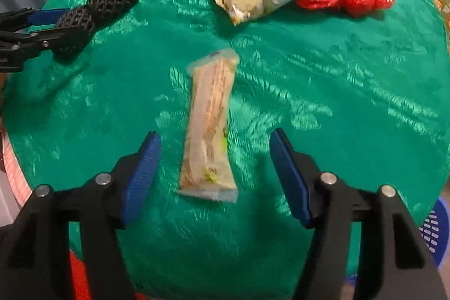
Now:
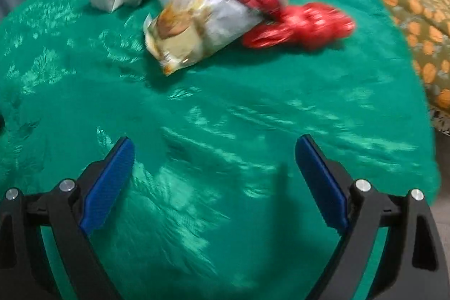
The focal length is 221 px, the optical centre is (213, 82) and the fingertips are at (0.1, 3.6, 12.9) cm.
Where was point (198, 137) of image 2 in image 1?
[258, 75]
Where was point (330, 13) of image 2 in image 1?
out of view
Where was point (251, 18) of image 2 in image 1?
out of view
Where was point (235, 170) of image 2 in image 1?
[287, 104]
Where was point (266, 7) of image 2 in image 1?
out of view
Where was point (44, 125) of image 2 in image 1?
[118, 66]
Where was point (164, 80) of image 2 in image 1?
[230, 29]
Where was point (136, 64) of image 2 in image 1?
[205, 16]
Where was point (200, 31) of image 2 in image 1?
out of view
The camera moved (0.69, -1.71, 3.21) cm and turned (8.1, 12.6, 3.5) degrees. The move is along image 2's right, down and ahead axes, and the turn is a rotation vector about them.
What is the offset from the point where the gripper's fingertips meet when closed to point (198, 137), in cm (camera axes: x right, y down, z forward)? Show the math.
Match in image 1: (258, 75)
Lens distortion: small
Corrected for the turn = (258, 75) rotated by (-8.1, -12.6, -3.5) degrees = (209, 105)
Parallax in y = 105 - 137 = -32 px
Pixels from centre = 105 - 82 = 23 px
Depth = (focal length * move down - pixels from centre * move ahead) / parallax = (221 * (-1.71) - 23 * 3.21) / (-32) = (-377.91 - 73.83) / (-32) = -451.74 / (-32) = 14.1 cm
Right of the camera = (x - centre x) * depth / focal length = (198 - 213) * 14.1 / 221 = -1.0 cm
Down from the camera = (y - centre y) * depth / focal length = (137 - 82) * 14.1 / 221 = 3.5 cm
Offset = (right, down, depth) - fingertips = (-1.0, 3.5, 14.1) - (0.1, 3.6, 12.9) = (-1.1, -0.1, 1.2) cm
Is that point where the fingertips would close? maybe
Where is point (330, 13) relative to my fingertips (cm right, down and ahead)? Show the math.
Match in image 1: out of view, so can't triangulate
Depth by eye: about 18.9 cm
Right of the camera: about 11.6 cm
Down from the camera: about -6.9 cm
Offset = (right, down, depth) - fingertips = (11.6, -6.9, 18.9) - (0.1, 3.6, 12.9) = (11.5, -10.5, 6.0) cm
Is that point where the fingertips would close? no
